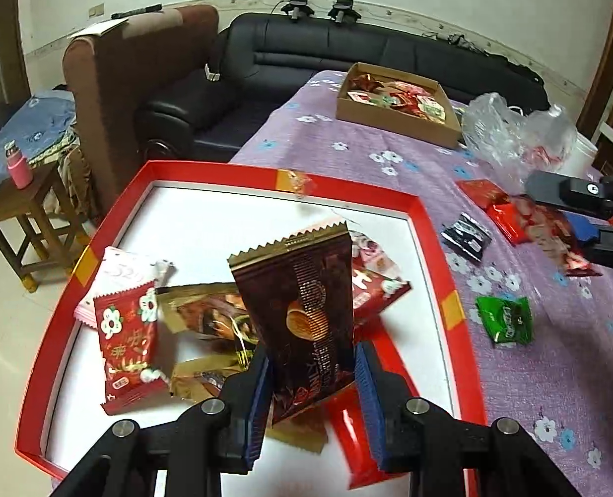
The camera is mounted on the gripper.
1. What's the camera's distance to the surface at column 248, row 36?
Somewhere near 126.0 centimeters.
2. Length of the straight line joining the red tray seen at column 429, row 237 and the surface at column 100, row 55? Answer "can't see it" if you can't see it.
Around 117.1 centimeters.
